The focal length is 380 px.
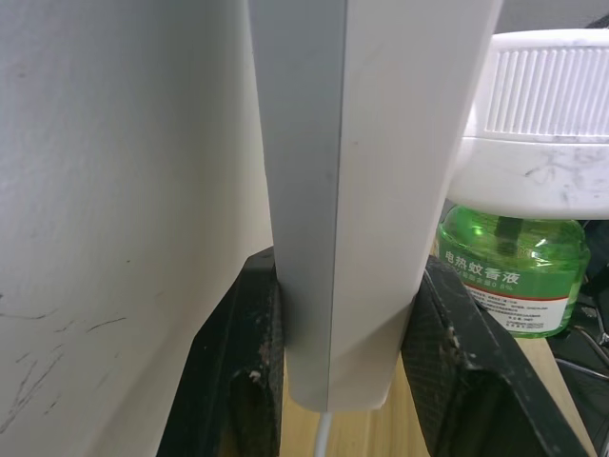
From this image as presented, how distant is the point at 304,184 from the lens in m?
0.060

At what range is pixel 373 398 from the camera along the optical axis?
3.82 inches

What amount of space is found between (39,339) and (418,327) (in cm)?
7.4

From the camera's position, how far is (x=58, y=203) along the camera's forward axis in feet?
0.234

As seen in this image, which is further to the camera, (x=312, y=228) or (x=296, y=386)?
(x=296, y=386)

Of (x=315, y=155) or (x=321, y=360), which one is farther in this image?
(x=321, y=360)

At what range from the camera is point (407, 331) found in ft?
0.257

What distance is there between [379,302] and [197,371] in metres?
0.034

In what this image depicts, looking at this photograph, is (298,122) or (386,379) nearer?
(298,122)

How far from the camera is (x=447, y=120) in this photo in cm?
5.5

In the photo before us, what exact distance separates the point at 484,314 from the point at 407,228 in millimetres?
21

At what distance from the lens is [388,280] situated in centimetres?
6.8

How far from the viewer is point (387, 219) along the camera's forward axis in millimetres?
61

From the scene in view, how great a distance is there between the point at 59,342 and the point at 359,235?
0.217 feet

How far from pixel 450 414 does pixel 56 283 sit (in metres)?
0.077

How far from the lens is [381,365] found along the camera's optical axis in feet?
0.279

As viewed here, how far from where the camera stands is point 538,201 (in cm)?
8.9

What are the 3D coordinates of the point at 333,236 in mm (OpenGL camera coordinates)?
(6, -1, -63)

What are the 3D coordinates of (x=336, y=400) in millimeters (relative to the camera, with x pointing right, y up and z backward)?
(9, -45, -97)

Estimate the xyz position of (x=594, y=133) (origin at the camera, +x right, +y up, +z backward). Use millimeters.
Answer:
(65, 21, -81)
